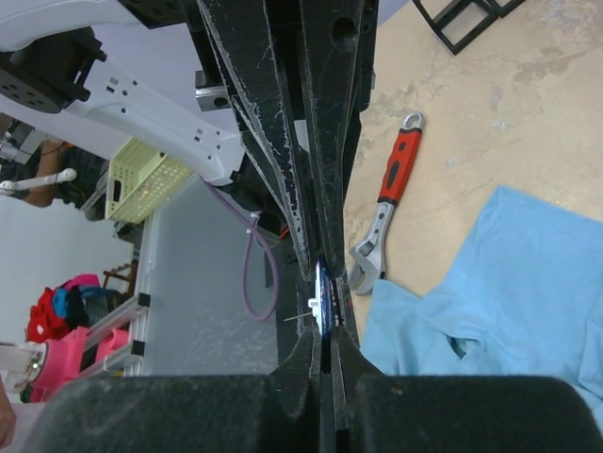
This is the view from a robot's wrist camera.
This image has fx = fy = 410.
Given the surface at (454,136) and the surface at (394,118), return the one farther from the camera. the surface at (394,118)
Compute the depth of the surface at (229,160) in camera coordinates. (Unit: inches) ~21.6 inches
How far away from the viewer does the surface at (247,271) sit, in inches? ~27.6 inches
